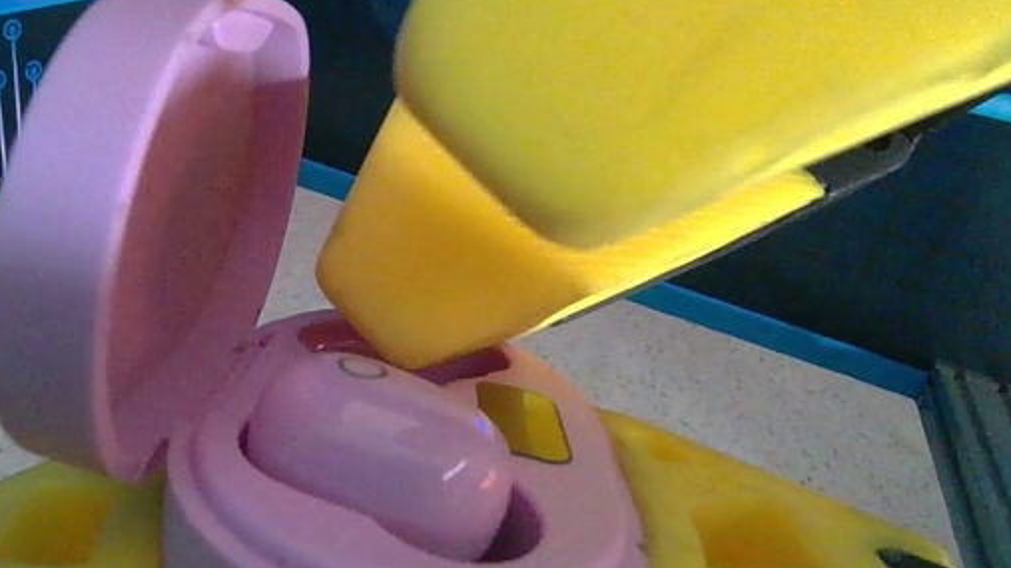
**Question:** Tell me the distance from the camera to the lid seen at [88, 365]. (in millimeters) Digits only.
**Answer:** 47

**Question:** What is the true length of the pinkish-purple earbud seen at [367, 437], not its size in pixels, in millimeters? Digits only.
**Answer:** 20

